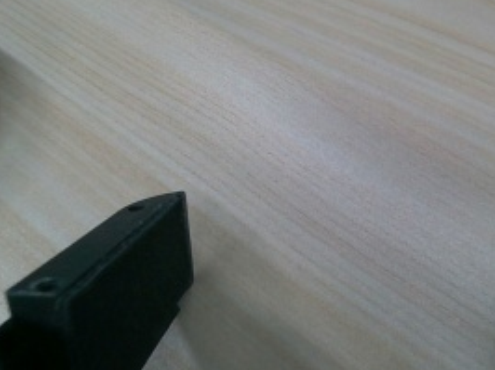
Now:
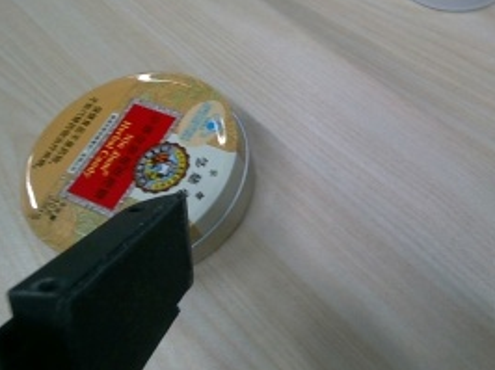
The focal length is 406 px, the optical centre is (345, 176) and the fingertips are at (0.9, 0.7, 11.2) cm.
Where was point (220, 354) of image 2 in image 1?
out of view
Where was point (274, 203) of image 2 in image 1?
[17, 147]
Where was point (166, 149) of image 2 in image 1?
out of view
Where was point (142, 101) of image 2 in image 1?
out of view
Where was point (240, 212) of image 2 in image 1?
out of view
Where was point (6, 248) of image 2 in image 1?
out of view
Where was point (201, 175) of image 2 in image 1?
out of view
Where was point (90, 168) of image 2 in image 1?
out of view
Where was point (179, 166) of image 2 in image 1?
out of view
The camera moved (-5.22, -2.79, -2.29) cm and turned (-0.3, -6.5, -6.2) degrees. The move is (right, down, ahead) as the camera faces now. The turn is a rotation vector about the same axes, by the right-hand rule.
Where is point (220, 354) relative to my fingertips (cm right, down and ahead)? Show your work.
Same point in image 1: out of view, so can't triangulate
Estimated depth ≈ 12.3 cm
Right of the camera = (x - centre x) × depth / focal length = (220 - 345) × 12.3 / 406 = -3.8 cm
Down from the camera = (y - centre y) × depth / focal length = (354 - 176) × 12.3 / 406 = 5.4 cm
Offset = (right, down, depth) - fingertips = (-3.8, 5.4, 12.3) - (0.9, 0.7, 11.2) = (-4.7, 4.7, 1.1) cm
Would closing now pinch that exact spot? no
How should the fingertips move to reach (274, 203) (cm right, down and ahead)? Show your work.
Same point in image 1: (17, 147)
Lens distortion: small
Corrected for the turn = (17, 147) rotated by (0.3, 6.5, 6.2) degrees = (91, 117)
Shift in x = 91 - 274 = -183 px
Pixels from centre = 91 - 345 = -254 px
Depth = (focal length × move right - pixels from centre × move ahead) / shift = (406 × (-5.22) - (-254) × (-2.29)) / (-183) = (-2119.32 - 581.66) / (-183) = -2700.98 / (-183) = 14.8 cm
Right of the camera = (x - centre x) × depth / focal length = (274 - 345) × 14.8 / 406 = -2.6 cm
Down from the camera = (y - centre y) × depth / focal length = (203 - 176) × 14.8 / 406 = 1.0 cm
Offset = (right, down, depth) - fingertips = (-2.6, 1.0, 14.8) - (0.9, 0.7, 11.2) = (-3.5, 0.3, 3.6) cm
Would closing now pinch that exact spot? no
